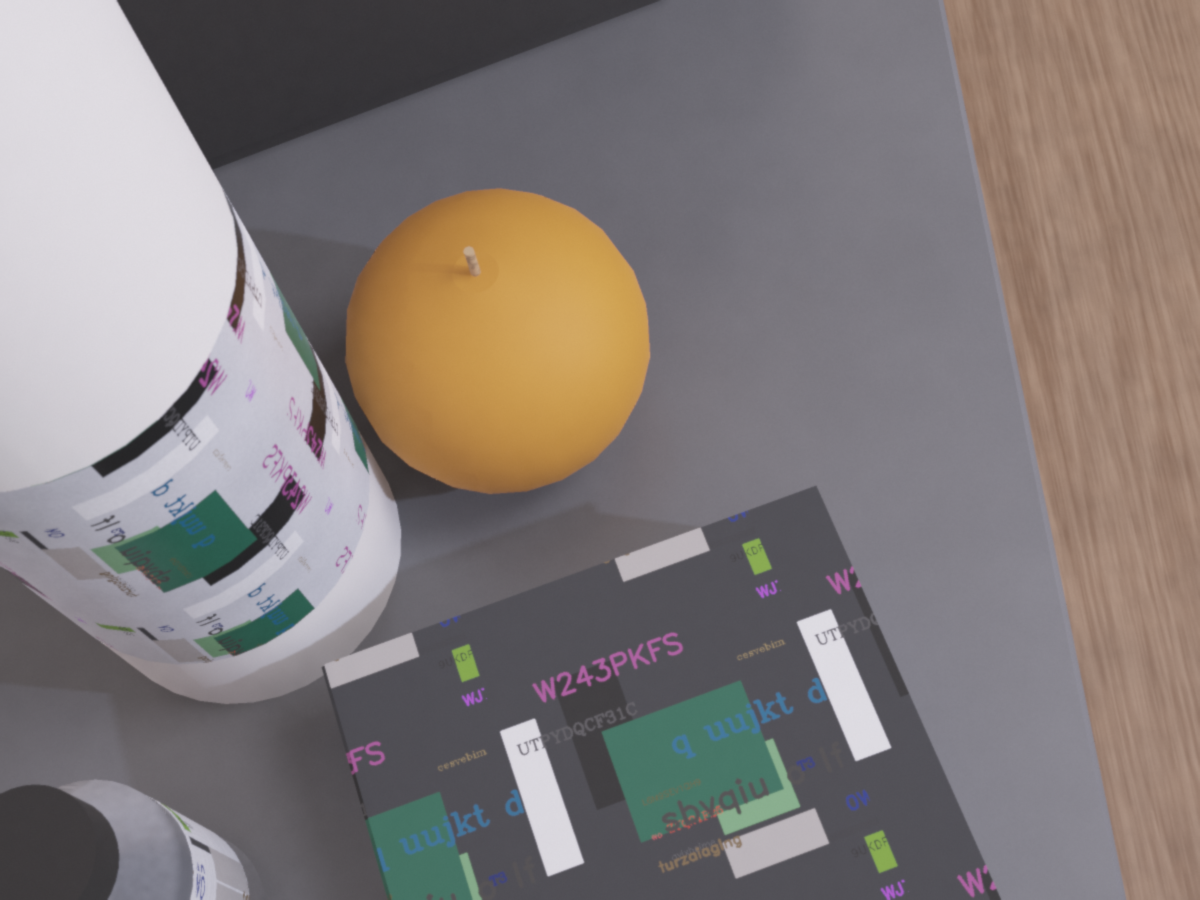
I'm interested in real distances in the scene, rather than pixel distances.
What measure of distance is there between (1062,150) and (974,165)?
3.631 ft

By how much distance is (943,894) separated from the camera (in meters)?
0.362

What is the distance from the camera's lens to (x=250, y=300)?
314mm

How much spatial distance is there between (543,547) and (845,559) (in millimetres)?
90

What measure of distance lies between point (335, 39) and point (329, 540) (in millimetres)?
164

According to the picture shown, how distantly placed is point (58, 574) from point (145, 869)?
6.6 cm

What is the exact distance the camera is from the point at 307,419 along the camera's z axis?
35.4 cm

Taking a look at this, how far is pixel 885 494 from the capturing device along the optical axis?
440 mm

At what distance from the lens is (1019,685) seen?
0.415 m

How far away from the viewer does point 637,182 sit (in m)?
0.488

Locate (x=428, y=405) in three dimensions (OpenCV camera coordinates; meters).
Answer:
(-0.043, -0.011, 0.394)

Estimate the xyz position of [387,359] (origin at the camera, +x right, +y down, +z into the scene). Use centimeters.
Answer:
(-5.3, -2.3, 39.7)

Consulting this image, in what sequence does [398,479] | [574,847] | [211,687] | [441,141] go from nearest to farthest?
[574,847], [211,687], [398,479], [441,141]

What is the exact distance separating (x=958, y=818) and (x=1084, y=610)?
102.3cm

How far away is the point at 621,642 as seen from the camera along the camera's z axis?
0.393 m

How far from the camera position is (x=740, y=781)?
377 millimetres

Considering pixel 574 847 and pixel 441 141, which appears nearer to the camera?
pixel 574 847

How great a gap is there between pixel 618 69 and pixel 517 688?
21.5 cm

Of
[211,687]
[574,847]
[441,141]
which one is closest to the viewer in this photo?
[574,847]

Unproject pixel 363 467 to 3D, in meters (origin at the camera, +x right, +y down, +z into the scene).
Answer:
(-0.061, 0.004, 0.405)

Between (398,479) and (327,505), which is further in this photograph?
(398,479)

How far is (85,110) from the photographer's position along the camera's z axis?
9.40 inches
